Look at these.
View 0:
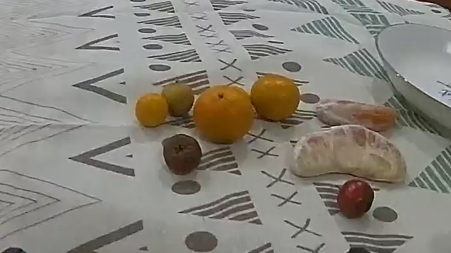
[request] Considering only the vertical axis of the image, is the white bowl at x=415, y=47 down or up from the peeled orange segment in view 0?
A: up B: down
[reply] A
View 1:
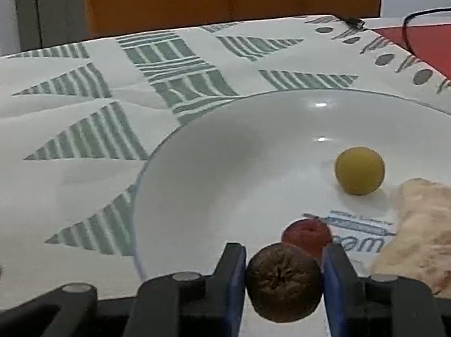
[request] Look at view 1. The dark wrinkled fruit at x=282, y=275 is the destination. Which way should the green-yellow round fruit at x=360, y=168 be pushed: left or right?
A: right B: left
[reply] B
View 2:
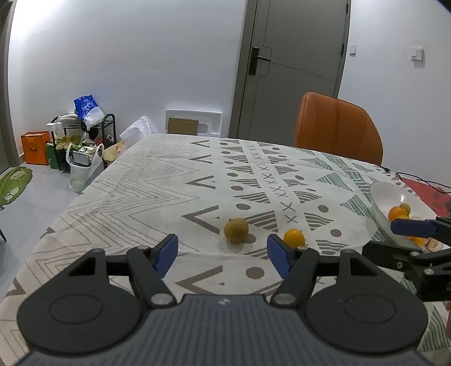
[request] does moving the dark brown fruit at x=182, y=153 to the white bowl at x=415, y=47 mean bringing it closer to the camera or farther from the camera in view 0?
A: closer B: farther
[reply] B
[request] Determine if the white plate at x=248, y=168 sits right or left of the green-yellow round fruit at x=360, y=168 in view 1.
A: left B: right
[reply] A
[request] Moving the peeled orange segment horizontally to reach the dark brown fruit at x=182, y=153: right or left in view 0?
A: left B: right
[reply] A
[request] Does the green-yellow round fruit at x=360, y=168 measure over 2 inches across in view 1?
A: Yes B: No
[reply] B
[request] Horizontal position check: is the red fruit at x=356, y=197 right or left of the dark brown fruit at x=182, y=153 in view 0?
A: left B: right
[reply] B
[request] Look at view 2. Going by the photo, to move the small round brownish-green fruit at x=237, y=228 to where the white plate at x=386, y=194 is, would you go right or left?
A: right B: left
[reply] A
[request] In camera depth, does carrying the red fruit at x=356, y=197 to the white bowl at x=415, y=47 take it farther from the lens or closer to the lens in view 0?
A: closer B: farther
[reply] B
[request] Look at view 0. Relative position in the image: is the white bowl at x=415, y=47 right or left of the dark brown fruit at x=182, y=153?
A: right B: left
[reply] A
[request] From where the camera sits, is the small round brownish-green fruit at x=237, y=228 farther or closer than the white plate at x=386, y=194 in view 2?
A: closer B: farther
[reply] A
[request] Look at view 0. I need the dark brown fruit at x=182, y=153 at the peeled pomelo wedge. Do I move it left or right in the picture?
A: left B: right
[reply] B
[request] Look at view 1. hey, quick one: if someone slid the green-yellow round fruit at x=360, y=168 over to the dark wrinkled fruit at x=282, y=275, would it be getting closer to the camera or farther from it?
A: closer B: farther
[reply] A
